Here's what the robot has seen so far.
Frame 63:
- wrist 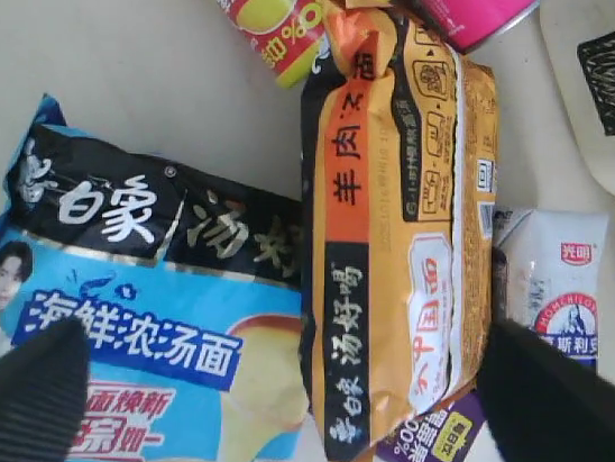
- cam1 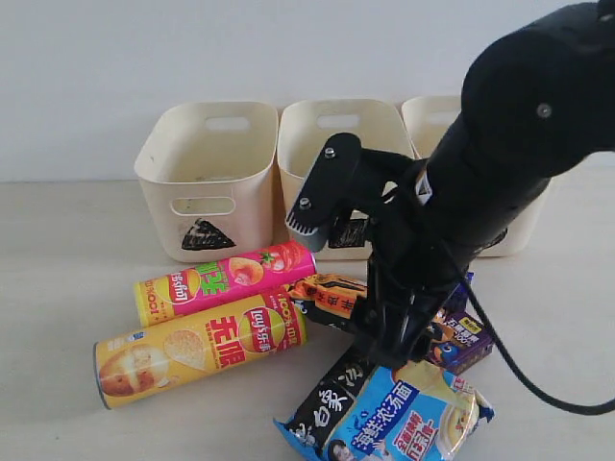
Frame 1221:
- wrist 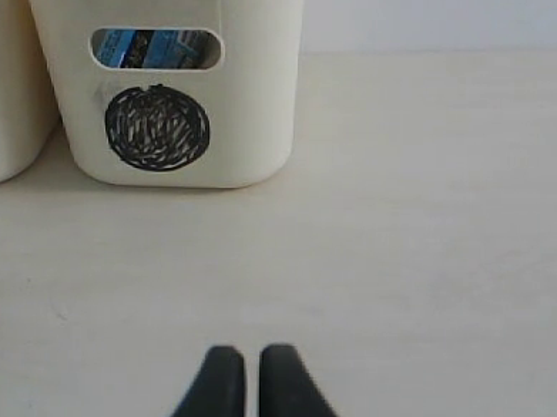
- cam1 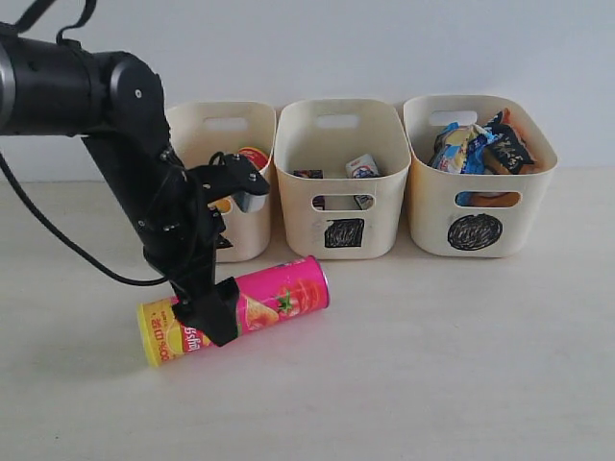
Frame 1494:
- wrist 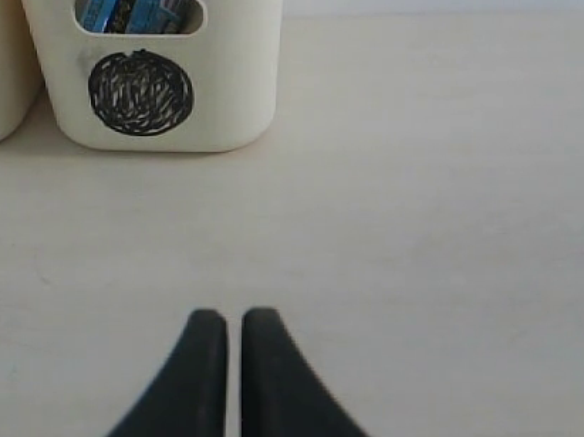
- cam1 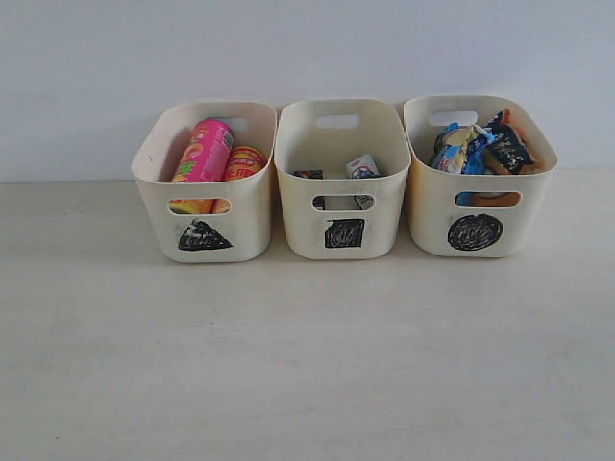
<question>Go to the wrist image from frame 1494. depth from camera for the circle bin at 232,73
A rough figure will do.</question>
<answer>approx. 433mm</answer>
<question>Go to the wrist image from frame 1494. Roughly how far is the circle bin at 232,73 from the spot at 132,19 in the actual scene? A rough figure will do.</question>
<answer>approx. 87mm</answer>
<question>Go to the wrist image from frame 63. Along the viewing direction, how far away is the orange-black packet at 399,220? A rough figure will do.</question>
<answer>approx. 186mm</answer>
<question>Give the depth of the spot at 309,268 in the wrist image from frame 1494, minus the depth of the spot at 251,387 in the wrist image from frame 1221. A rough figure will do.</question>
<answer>288mm</answer>
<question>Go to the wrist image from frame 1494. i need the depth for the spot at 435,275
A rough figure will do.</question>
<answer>approx. 389mm</answer>
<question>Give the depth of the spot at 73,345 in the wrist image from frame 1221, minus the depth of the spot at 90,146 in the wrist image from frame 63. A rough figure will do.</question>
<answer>150mm</answer>
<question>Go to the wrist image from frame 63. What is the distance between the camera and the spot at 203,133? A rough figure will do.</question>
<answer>approx. 266mm</answer>
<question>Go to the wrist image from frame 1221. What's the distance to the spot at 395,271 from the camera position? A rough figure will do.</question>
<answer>approx. 411mm</answer>
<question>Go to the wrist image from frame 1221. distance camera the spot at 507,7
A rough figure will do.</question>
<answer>approx. 652mm</answer>
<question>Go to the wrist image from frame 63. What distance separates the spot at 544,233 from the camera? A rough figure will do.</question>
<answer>approx. 267mm</answer>
